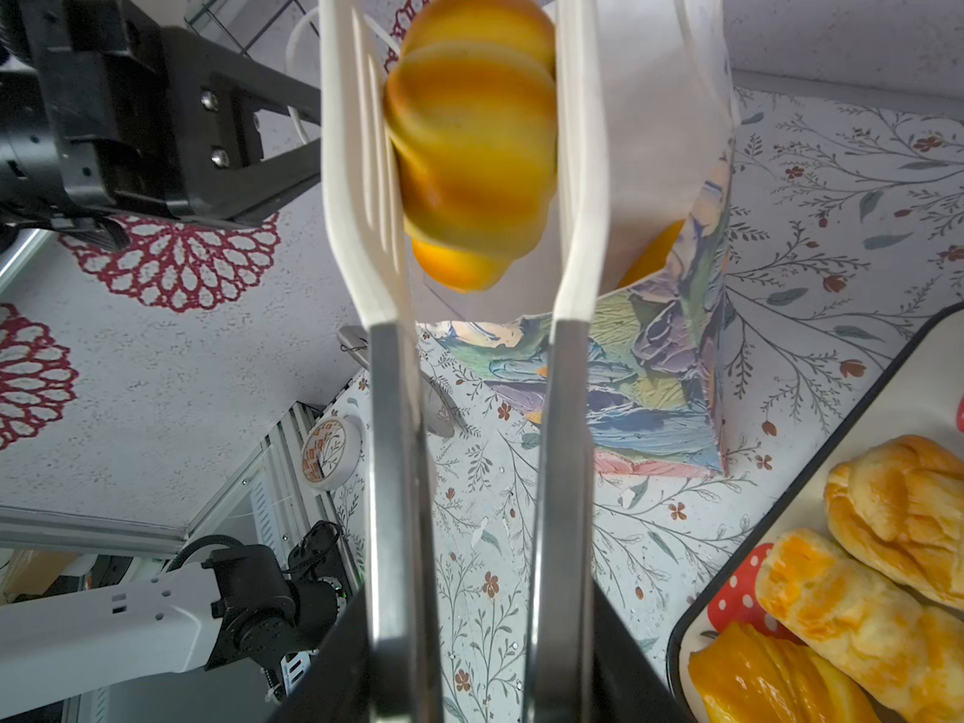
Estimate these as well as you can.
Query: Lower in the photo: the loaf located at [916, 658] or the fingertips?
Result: the loaf located at [916, 658]
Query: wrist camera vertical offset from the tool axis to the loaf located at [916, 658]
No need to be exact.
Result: down by 144 millimeters
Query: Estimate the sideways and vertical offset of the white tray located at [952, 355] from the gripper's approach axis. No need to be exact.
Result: right by 336 millimeters; down by 42 millimeters
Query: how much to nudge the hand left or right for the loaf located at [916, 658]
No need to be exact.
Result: right by 231 millimeters
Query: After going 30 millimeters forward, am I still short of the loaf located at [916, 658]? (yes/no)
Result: yes
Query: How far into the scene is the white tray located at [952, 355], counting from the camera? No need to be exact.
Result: ~284 millimeters
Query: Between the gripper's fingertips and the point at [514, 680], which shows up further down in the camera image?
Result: the point at [514, 680]
